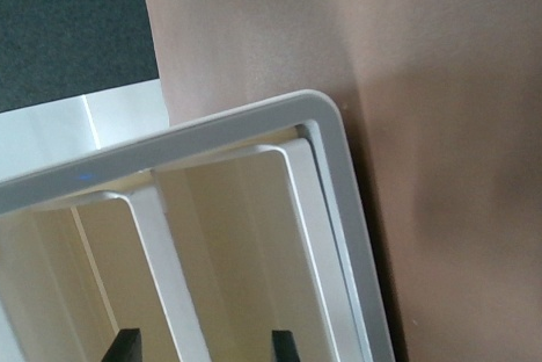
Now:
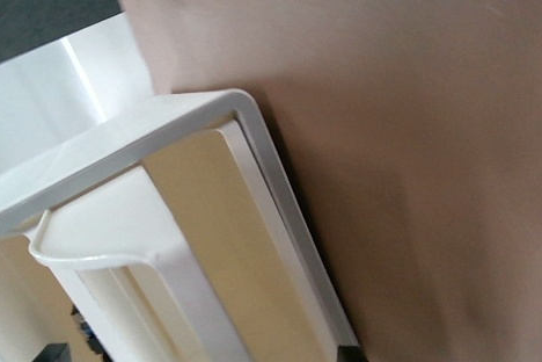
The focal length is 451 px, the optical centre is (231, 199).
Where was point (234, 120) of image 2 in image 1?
[302, 138]
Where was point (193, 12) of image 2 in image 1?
[255, 12]
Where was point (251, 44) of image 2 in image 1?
[351, 29]
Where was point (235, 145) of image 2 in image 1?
[299, 175]
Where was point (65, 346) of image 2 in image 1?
on the gripper
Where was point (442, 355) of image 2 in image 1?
out of view
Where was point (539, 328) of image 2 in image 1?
out of view
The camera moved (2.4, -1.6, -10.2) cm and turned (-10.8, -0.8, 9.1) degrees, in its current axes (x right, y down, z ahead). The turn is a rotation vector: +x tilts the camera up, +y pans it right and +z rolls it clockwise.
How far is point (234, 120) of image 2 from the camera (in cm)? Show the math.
Same point in image 1: (302, 138)
Lens distortion: small
With the camera's turn undone = (302, 138) rotated by (10.8, 0.8, -9.1) degrees = (294, 36)
Shift in y = 36 - 120 = -84 px
Pixels from centre = 36 - 199 = -163 px
Depth = (focal length * move down - pixels from centre * move ahead) / shift = (451 * (-1.6) - (-163) * (-10.2)) / (-84) = (-721.6 - 1662.6) / (-84) = -2384.2 / (-84) = 28.4 cm
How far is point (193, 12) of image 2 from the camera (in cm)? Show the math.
Same point in image 1: (255, 12)
Lens distortion: small
With the camera's turn undone = (255, 12) rotated by (10.8, 0.8, -9.1) degrees = (224, -99)
Shift in y = -99 - 12 = -111 px
Pixels from centre = -99 - 199 = -298 px
Depth = (focal length * move down - pixels from centre * move ahead) / shift = (451 * (-1.6) - (-298) * (-10.2)) / (-111) = (-721.6 - 3039.6) / (-111) = -3761.2 / (-111) = 33.9 cm
